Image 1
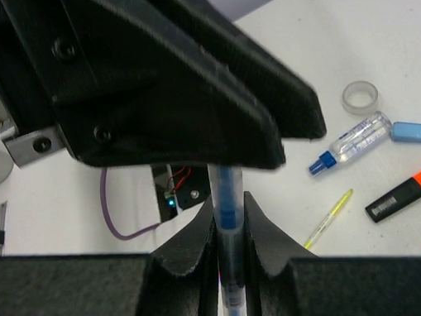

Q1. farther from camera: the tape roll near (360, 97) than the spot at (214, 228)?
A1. Yes

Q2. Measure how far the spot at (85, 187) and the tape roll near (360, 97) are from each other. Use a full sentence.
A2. Measured point to point, the spot at (85, 187) and the tape roll near (360, 97) are 53.7cm apart.

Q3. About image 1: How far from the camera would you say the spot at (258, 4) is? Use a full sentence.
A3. The depth at the spot at (258, 4) is 68.3cm.

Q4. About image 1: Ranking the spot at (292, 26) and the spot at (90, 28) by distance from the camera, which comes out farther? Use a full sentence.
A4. Ranking the spot at (292, 26) and the spot at (90, 28) by depth, the farther comes out as the spot at (292, 26).

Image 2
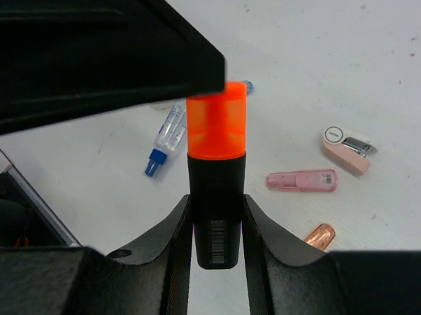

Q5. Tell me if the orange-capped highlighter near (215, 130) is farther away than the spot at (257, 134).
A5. No

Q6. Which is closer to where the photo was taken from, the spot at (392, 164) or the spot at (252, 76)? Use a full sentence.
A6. Between the spot at (392, 164) and the spot at (252, 76), the one that comes first in depth is the spot at (392, 164).

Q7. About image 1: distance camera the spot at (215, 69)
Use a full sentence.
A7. The depth at the spot at (215, 69) is 7.7cm.

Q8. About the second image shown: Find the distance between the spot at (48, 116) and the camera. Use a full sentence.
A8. The spot at (48, 116) appears at a camera distance of 7.4cm.

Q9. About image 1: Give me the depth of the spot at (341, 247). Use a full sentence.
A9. The z-distance from the camera to the spot at (341, 247) is 42.0cm.

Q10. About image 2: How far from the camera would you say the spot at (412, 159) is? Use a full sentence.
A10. The spot at (412, 159) has a depth from the camera of 31.9cm.

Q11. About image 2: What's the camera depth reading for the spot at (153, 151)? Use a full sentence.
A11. Relative to the camera, the spot at (153, 151) sits at a depth of 39.4cm.

